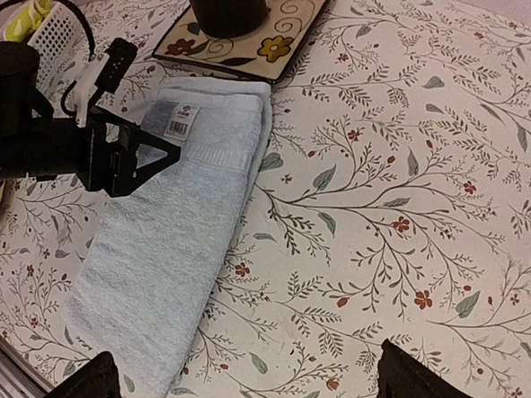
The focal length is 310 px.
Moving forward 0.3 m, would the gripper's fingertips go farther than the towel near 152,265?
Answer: Yes
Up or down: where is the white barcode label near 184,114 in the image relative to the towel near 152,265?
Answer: Up
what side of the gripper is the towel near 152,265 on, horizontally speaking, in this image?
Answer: Left
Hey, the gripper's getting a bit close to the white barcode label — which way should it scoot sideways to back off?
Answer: Right
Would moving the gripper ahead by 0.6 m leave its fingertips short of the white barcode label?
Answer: No
